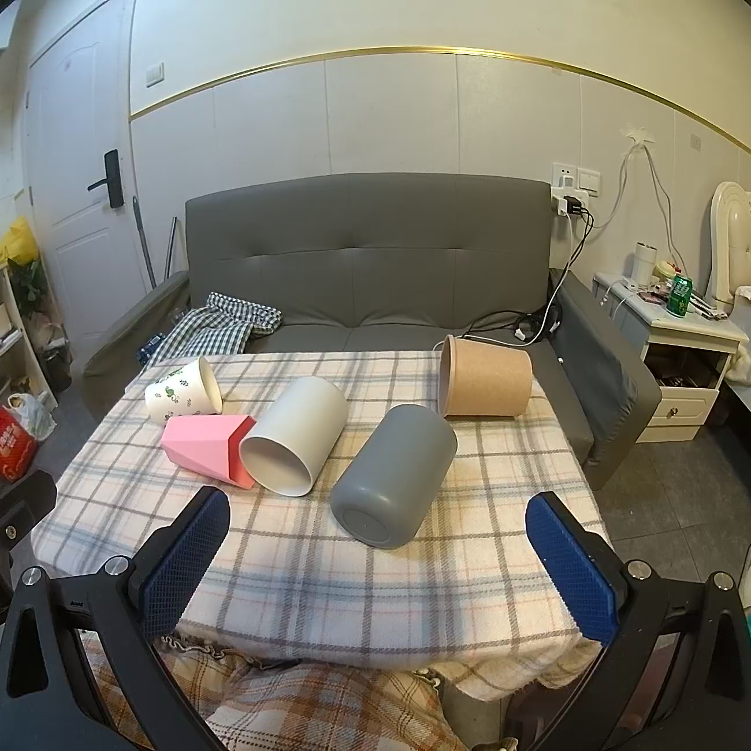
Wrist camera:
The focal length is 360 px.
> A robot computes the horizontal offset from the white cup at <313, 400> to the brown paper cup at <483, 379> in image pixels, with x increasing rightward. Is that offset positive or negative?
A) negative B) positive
B
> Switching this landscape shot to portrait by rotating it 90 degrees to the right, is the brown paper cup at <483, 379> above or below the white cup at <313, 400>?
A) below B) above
A
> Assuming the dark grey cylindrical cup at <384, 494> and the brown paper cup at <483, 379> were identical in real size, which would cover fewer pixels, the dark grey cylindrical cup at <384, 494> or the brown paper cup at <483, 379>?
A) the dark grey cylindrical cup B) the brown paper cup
B
